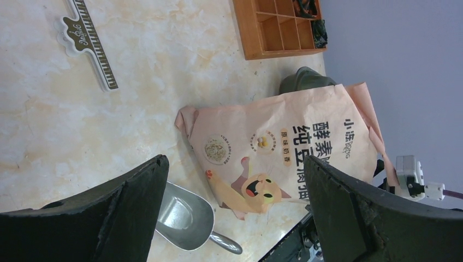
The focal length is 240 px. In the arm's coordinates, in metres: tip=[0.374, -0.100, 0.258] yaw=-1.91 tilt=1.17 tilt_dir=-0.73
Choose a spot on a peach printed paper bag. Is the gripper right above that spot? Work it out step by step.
Peach printed paper bag: pixel (253, 139)
Going straight down, the gripper lands at: (118, 164)
Gap right in the image ≈ 0.149 m
Gap up in the image ≈ 0.037 m
Image right, in the arm's axes = (cos(yaw), sin(yaw)) = (cos(-1.91), sin(-1.91)) = (-0.333, -0.943)
Image up, in the arm's axes = (-sin(yaw), cos(yaw)) = (0.943, -0.333)
Move = gap right · image right + gap up · image up = 0.149 · (-0.333, -0.943) + 0.037 · (0.943, -0.333) = (-0.015, -0.153) m
New position = tip + move = (0.374, -0.100) + (-0.015, -0.153) = (0.359, -0.253) m
Length of the move = √((-0.015)² + (-0.153)²) = 0.154 m
Lined up (within 0.02 m)? 0.154 ≥ 0.02, so no
